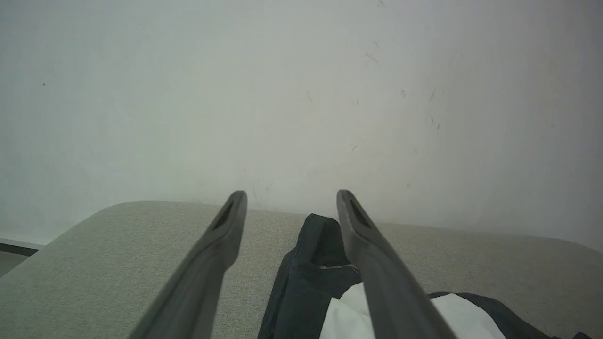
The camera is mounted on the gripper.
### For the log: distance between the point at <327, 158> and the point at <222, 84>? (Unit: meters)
Somewhere around 0.291 m.

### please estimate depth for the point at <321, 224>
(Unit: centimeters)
About 35.0 cm.

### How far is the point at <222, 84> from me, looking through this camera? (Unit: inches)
The depth is 20.0 in.

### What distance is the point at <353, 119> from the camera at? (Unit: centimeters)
The camera is 52.2 cm from the point at <353, 119>.

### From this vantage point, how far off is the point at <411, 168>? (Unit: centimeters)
55.5 cm, roughly.

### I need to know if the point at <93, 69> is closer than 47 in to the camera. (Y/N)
Y

